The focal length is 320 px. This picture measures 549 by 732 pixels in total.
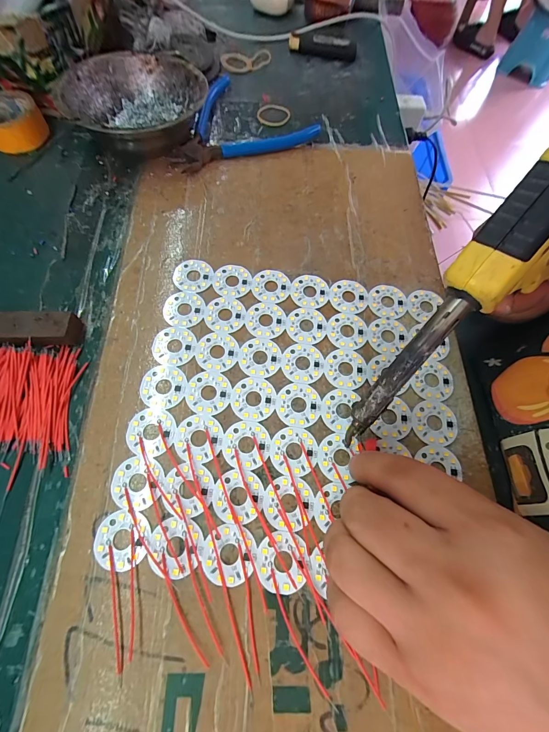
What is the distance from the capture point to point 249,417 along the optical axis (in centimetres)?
20.9

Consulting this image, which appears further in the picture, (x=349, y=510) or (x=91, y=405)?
(x=91, y=405)

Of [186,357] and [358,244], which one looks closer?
[186,357]

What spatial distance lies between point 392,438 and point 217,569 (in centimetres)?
13.2

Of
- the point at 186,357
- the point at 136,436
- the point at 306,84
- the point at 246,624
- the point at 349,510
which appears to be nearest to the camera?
the point at 349,510

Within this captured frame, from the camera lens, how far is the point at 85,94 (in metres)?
0.29

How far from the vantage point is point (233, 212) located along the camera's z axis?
0.908ft

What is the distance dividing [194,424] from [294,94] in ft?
1.21

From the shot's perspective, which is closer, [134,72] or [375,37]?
[134,72]

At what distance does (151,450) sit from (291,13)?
0.59 meters

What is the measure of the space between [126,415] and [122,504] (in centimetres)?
5.4

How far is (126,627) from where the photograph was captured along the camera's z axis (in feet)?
0.55

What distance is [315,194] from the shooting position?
0.29m

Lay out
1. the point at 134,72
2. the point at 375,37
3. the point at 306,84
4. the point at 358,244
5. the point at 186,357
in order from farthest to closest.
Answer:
the point at 375,37, the point at 306,84, the point at 134,72, the point at 358,244, the point at 186,357

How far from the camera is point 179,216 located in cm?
27.1

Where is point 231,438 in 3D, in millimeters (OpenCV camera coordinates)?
(-28, 47, 204)

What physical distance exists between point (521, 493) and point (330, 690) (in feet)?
0.48

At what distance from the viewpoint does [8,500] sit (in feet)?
0.62

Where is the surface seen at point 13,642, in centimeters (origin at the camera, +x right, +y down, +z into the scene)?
(-13.6, 14.4, 16.5)

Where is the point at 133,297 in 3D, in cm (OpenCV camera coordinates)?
(-10.7, -5.2, 24.0)

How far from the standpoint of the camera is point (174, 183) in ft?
0.94

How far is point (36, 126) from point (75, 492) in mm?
333

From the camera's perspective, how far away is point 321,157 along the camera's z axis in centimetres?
31.2
